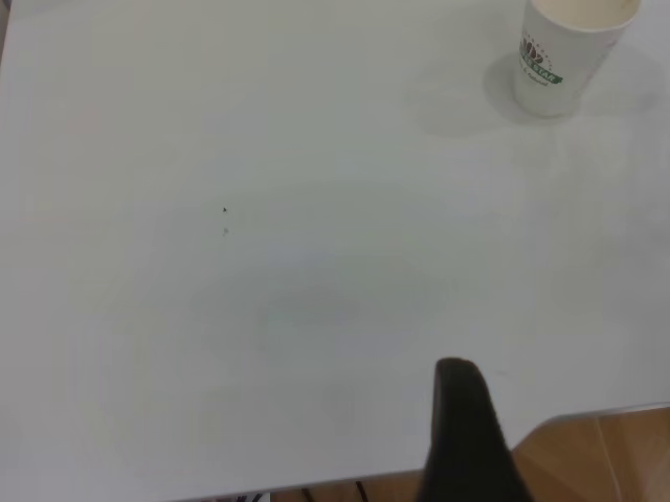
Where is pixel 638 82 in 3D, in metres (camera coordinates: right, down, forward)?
(0.273, -0.163, 0.597)

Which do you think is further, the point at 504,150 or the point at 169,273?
the point at 504,150

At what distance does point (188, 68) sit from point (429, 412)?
15.30 inches

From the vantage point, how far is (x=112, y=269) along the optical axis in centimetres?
52.5

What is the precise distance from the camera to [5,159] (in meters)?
0.572

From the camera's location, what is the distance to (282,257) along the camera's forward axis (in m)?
0.526

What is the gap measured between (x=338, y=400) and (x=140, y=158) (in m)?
0.510

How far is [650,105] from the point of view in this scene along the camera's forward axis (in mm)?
586

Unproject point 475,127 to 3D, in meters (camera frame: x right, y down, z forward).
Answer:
(0.120, -0.119, 0.579)

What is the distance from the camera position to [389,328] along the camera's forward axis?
1.636 feet

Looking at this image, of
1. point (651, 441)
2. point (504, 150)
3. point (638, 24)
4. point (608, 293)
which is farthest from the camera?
point (651, 441)

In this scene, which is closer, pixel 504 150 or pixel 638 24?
pixel 504 150

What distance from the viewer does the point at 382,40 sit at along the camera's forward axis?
0.625 m

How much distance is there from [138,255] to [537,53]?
36.2 centimetres

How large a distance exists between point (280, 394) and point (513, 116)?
32.4 cm

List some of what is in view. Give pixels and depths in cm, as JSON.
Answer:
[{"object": "cup", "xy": [570, 47], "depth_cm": 49.0}]

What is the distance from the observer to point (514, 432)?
1.521ft

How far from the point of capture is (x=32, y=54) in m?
0.624
